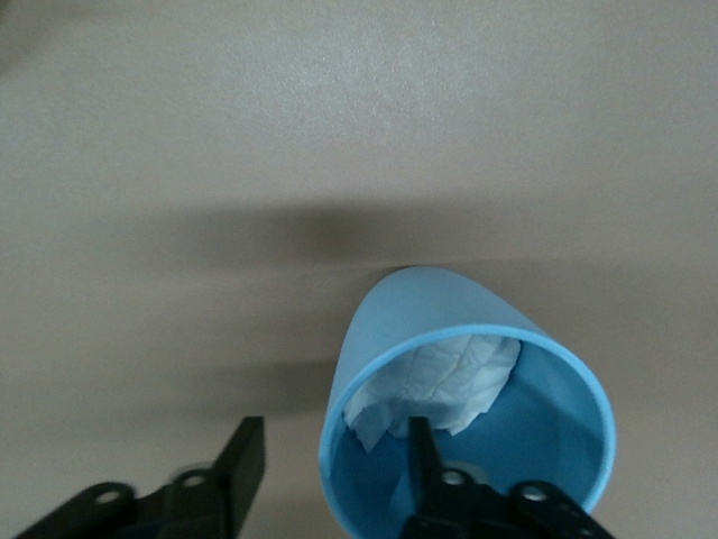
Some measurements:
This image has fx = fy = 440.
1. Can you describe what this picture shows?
A blue cup with something white and crumpled inside lies on a plain pale surface, with the two black fingers of a gripper reaching in from the bottom edge.
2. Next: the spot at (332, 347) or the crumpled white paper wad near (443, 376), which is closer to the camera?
The crumpled white paper wad near (443, 376)
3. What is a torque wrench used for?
It is used to tighten a bolt or nut to a specific torque.
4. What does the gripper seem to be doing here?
Gripping or reaching for a cup
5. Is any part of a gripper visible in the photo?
Yes, two black gripper fingers can be seen at the bottom of the photo.
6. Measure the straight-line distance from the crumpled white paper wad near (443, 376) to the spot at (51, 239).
7.4 inches
